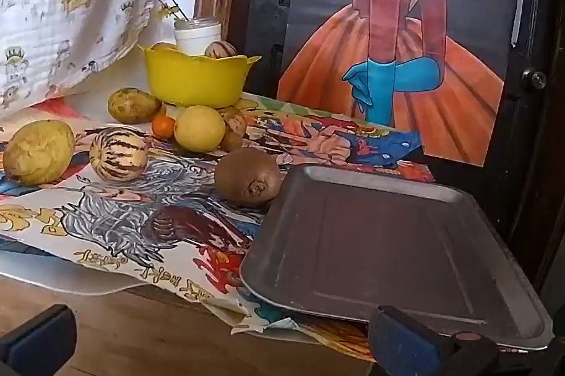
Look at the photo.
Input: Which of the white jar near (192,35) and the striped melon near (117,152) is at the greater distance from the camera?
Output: The white jar
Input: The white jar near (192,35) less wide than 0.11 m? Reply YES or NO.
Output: YES
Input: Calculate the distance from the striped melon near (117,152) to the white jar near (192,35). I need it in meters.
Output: Roughly 0.43 m
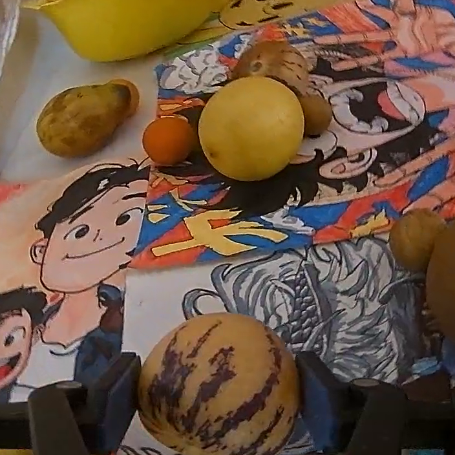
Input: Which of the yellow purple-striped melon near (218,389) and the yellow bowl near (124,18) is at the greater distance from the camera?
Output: The yellow bowl
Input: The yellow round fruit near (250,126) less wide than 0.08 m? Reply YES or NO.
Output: YES
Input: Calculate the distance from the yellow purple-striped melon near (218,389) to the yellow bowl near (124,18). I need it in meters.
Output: Roughly 0.39 m
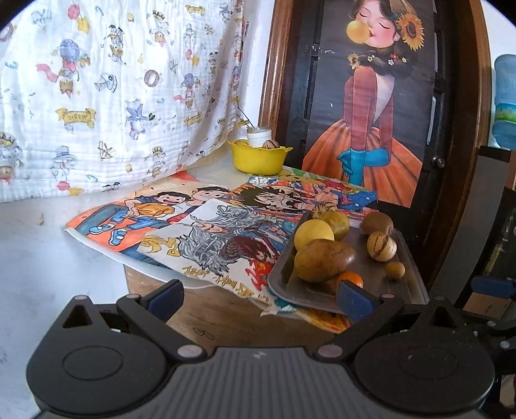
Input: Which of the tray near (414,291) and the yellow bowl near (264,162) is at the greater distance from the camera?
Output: The yellow bowl
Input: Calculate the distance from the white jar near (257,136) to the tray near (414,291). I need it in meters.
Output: Roughly 0.63 m
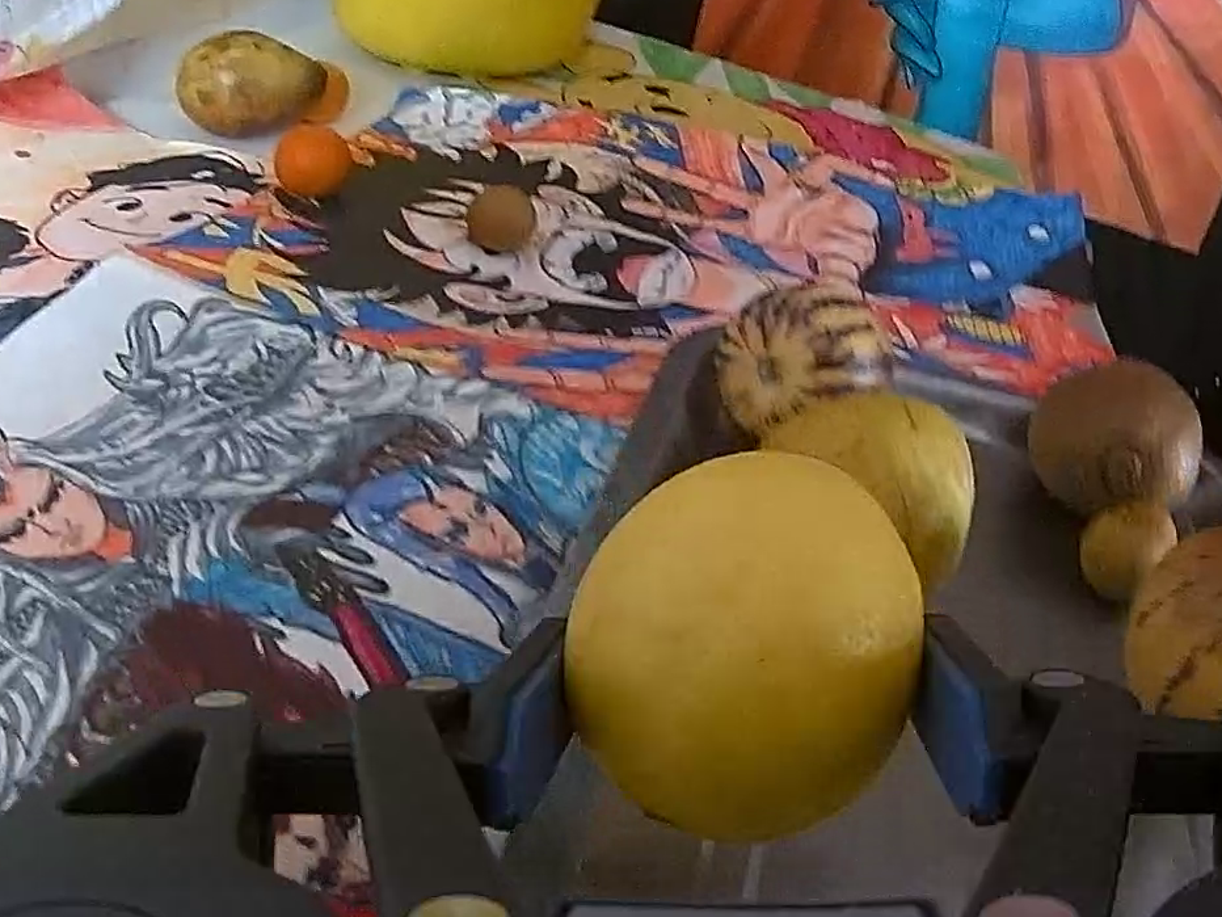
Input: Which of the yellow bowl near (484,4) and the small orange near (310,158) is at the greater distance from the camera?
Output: The yellow bowl
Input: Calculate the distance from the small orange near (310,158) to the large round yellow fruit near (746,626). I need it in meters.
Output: Roughly 0.32 m
